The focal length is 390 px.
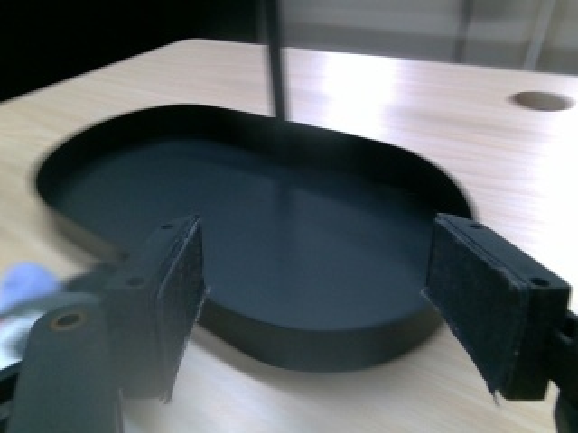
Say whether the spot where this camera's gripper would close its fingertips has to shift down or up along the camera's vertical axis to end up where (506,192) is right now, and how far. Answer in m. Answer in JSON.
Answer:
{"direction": "up", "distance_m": 0.022}

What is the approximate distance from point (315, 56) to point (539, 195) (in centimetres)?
37.1

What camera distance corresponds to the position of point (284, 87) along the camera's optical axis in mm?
262

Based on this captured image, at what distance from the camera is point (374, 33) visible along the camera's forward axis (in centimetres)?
137.5

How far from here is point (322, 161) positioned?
28.4 cm

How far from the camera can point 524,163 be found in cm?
28.6

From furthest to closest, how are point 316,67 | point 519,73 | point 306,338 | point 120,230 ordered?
point 316,67
point 519,73
point 120,230
point 306,338

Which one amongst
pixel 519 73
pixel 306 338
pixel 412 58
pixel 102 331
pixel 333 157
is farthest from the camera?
pixel 412 58

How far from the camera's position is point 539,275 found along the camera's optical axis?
6.8 cm

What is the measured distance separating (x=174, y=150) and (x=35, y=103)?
25.4 centimetres

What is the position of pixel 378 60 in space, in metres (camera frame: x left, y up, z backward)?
(-0.113, 0.199, -0.500)

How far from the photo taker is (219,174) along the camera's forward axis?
0.295 m

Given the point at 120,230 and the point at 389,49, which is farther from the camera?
the point at 389,49

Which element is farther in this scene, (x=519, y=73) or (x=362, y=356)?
(x=519, y=73)

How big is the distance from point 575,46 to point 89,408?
1436 millimetres

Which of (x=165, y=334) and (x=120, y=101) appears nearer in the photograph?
(x=165, y=334)

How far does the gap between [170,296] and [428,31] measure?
4.738ft

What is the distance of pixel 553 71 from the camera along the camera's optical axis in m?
1.167

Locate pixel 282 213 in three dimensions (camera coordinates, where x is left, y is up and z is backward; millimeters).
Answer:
(4, 2, -250)

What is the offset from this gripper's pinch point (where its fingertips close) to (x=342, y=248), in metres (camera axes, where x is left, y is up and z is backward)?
(-0.023, -0.011, -0.109)

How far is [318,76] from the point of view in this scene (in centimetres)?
46.8

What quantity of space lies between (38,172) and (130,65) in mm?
348

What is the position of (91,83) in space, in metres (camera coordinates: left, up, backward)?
(0.257, 0.173, -0.503)

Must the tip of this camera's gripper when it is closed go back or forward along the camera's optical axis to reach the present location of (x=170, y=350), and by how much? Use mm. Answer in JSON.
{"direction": "back", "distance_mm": 35}

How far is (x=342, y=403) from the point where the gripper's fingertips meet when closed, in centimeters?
8.1

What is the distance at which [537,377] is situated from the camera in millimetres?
69
